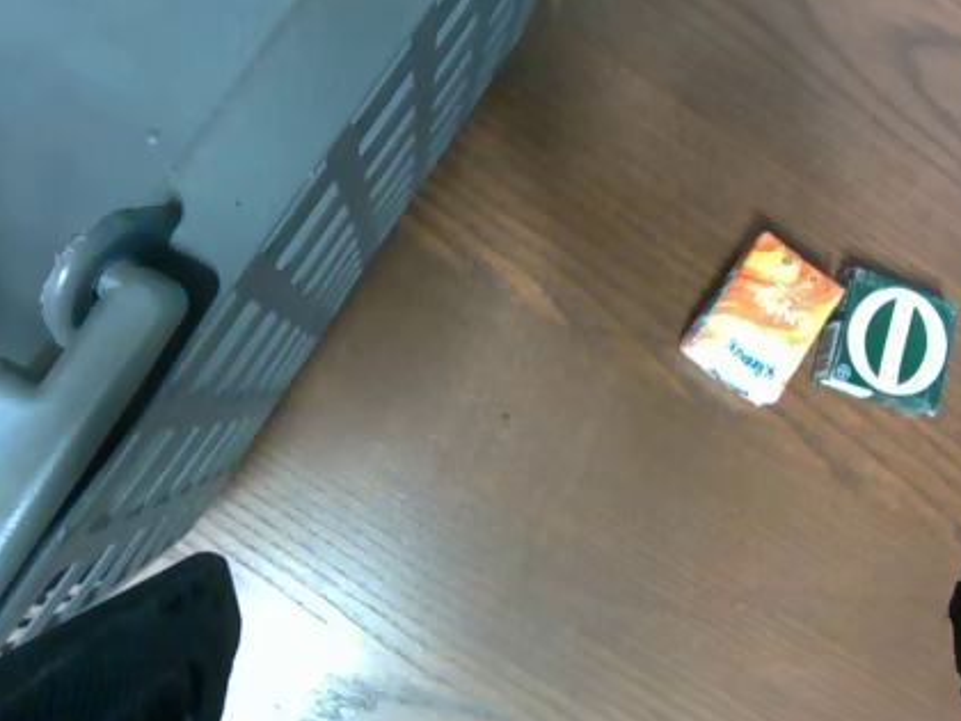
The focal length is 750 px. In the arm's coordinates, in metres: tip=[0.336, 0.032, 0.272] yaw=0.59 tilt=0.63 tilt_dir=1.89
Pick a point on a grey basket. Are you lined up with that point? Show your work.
Grey basket: at (383, 5)
Where the gripper would land if it went straight down: (478, 487)
Offset right in the picture: about -0.037 m
Offset up in the picture: about 0.127 m
Picture right, in the arm's axes = (cos(yaw), sin(yaw)) = (cos(0.59), sin(0.59)) = (0.831, 0.556)
Picture up, in the arm's axes = (-sin(yaw), cos(yaw)) = (-0.556, 0.831)
Move = offset right * picture right + offset up * picture up = -0.037 * (0.831, 0.556) + 0.127 * (-0.556, 0.831) = (-0.101, 0.085) m
Target = tip + move = (0.336, 0.032) + (-0.101, 0.085) = (0.235, 0.117) m
Length of the move = sqrt((-0.101)^2 + 0.085^2) = 0.132 m
Lined up (within 0.02 m)? 0.132 >= 0.02, so no
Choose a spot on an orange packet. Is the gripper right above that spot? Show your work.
Orange packet: at (753, 333)
Where the gripper would land if it went straight down: (478, 487)
Offset right in the picture: about 0.131 m
Offset up in the picture: about 0.077 m
Picture right, in the arm's axes = (cos(yaw), sin(yaw)) = (cos(0.59), sin(0.59)) = (0.831, 0.556)
Picture up, in the arm's axes = (-sin(yaw), cos(yaw)) = (-0.556, 0.831)
Move = offset right * picture right + offset up * picture up = 0.131 * (0.831, 0.556) + 0.077 * (-0.556, 0.831) = (0.066, 0.137) m
Target = tip + move = (0.336, 0.032) + (0.066, 0.137) = (0.402, 0.169) m
Length of the move = sqrt(0.066^2 + 0.137^2) = 0.152 m
Lined up (within 0.02 m)? 0.152 >= 0.02, so no
